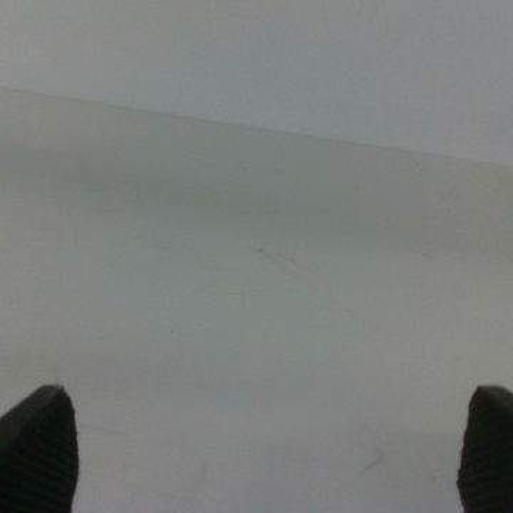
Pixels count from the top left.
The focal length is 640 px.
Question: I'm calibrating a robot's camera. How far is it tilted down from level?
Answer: 32 degrees.

